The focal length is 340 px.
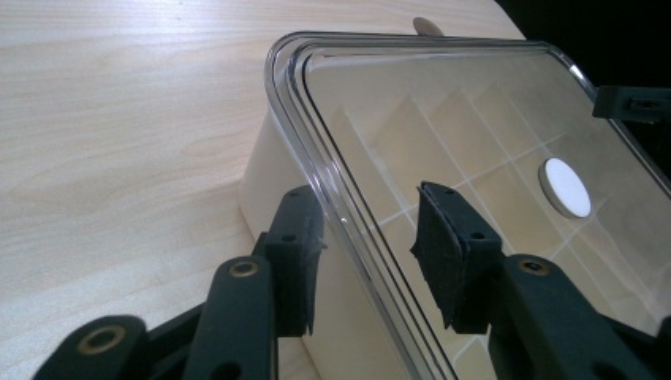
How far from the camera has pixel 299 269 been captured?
0.073 meters

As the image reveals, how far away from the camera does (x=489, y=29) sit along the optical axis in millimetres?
476

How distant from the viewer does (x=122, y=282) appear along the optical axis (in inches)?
5.56

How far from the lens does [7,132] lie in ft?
0.482

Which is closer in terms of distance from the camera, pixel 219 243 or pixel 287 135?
pixel 287 135

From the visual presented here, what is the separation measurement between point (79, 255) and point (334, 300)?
0.106 meters

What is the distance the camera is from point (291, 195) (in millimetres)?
95

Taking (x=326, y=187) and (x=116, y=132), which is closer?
(x=326, y=187)

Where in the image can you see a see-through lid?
(443,127)

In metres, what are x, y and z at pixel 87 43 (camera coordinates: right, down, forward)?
(-0.133, -0.079, 0.183)

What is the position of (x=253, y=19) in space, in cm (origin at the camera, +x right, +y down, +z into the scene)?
(-6.1, -12.7, 25.4)

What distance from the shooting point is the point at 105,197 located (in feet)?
0.502

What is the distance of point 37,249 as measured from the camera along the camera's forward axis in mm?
133

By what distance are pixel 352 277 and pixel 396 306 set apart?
1.8 centimetres

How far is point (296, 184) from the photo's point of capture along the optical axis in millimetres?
115

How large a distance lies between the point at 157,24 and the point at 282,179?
157 mm

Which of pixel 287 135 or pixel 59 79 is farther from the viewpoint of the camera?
pixel 59 79

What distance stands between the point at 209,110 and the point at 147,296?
0.108 meters
